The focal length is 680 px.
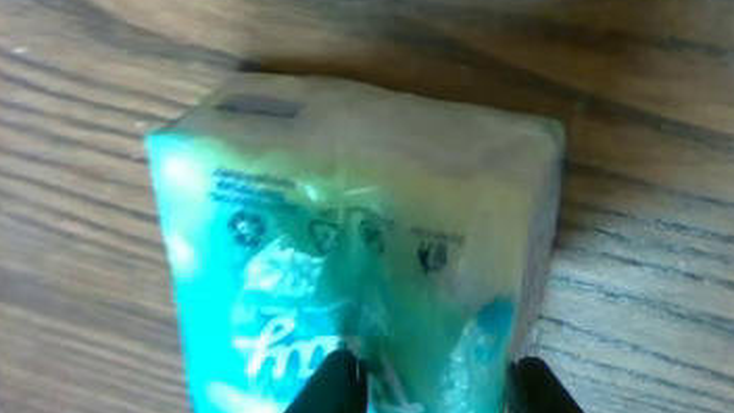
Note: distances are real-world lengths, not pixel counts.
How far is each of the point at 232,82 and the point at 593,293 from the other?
6.6 cm

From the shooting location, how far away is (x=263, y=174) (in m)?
0.086

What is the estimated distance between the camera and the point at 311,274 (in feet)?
0.289

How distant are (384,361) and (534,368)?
19 mm

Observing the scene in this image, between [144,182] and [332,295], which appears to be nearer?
[332,295]

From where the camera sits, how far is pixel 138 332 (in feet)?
0.493

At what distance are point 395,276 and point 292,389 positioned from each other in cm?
2.4

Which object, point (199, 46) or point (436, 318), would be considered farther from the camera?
point (199, 46)

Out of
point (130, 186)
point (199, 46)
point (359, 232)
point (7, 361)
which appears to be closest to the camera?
point (359, 232)

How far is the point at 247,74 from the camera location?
0.107 m

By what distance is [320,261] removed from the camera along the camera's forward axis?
0.285ft

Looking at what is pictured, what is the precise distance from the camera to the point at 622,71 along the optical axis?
8.8 centimetres

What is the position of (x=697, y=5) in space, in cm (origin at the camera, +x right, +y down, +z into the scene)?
(4.3, -2.6, 8.0)

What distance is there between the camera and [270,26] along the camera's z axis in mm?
103

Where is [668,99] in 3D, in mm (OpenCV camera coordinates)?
(42, -15, 88)

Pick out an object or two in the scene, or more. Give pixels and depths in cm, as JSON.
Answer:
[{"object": "teal pack", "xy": [340, 238], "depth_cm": 8.5}]

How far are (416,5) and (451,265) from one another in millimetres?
38

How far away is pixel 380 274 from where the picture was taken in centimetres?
8.4
